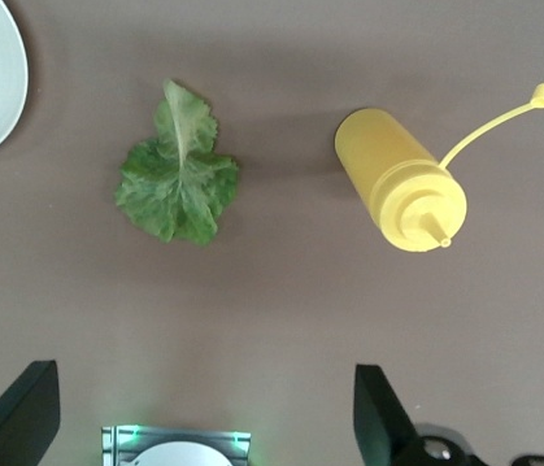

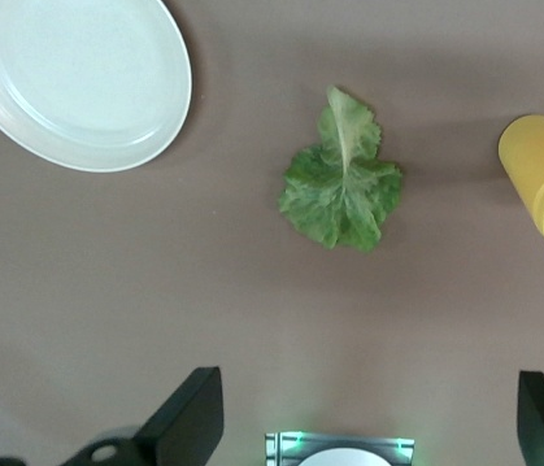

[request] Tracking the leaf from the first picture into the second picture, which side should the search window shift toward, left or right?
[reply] right
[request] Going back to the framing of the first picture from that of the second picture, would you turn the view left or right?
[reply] right
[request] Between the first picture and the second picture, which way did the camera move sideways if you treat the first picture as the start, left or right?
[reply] left
